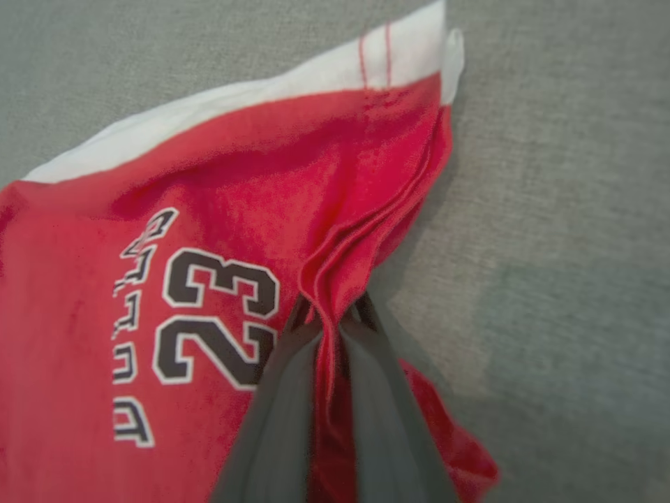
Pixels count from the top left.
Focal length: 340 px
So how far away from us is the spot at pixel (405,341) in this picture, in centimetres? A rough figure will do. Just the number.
9
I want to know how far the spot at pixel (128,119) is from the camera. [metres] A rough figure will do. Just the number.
0.14
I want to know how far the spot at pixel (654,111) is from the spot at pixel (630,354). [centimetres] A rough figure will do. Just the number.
6
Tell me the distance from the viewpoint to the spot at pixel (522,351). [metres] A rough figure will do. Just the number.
0.08
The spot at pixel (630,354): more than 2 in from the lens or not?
yes
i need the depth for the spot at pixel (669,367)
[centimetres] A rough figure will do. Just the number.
8
